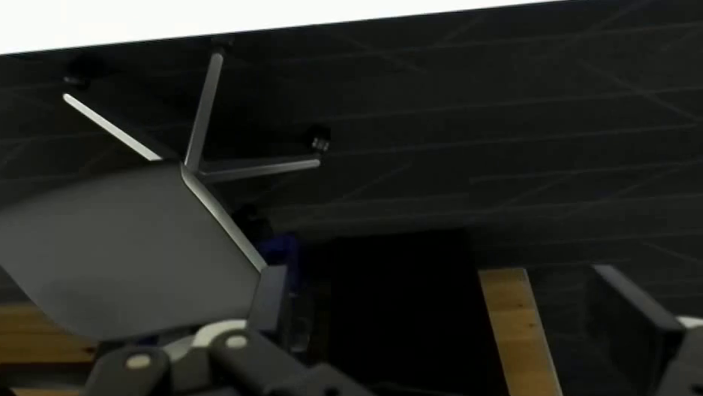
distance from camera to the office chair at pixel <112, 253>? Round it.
1.1 meters
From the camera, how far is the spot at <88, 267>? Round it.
1.1 meters
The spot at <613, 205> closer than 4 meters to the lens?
yep
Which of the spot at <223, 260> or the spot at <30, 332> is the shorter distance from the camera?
the spot at <223, 260>
